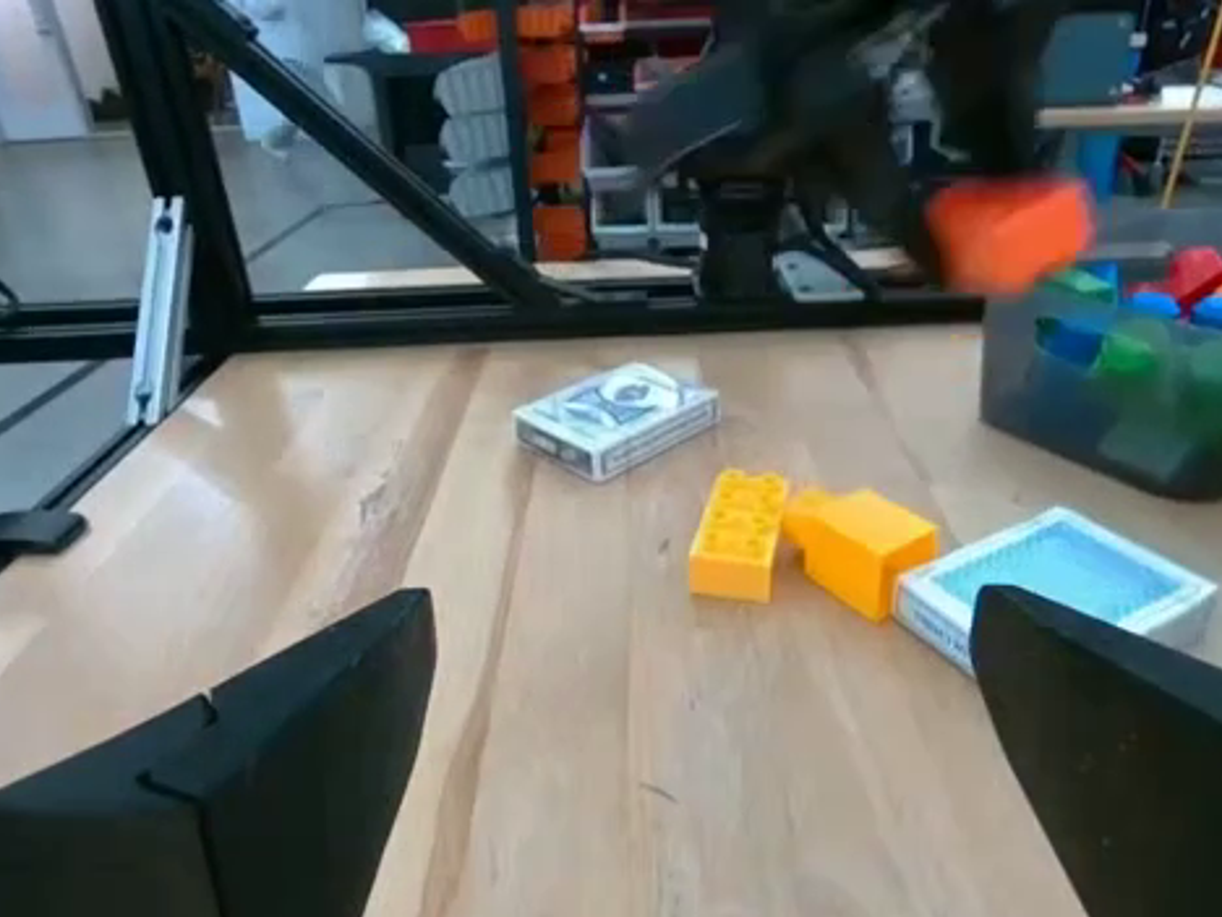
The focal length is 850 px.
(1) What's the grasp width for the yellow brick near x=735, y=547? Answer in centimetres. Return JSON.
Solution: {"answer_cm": 3.1}
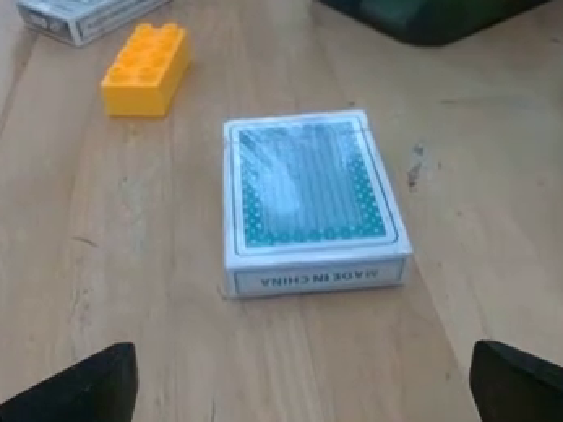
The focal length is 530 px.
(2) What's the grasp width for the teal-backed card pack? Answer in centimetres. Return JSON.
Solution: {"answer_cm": 6.5}
